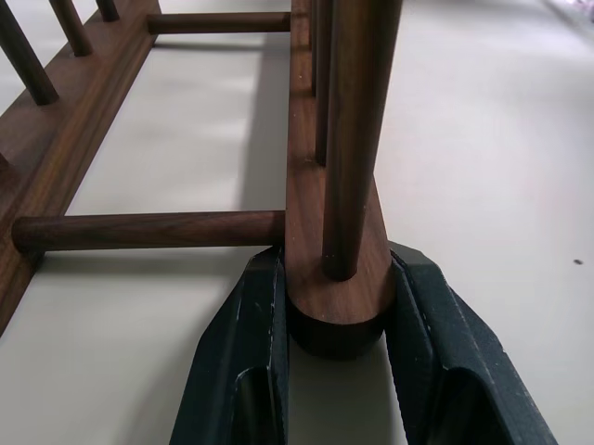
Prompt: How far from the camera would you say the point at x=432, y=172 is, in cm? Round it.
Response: The point at x=432, y=172 sits about 14cm away.

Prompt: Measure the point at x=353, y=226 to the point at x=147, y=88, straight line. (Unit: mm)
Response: Approximately 149mm.

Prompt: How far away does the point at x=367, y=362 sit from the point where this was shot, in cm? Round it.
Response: About 9cm from the camera.

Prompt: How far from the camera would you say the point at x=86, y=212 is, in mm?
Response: I'd estimate 123mm.

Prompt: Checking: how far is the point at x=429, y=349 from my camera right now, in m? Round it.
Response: Roughly 0.06m from the viewpoint.

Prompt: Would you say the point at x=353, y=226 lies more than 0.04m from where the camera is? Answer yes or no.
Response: yes

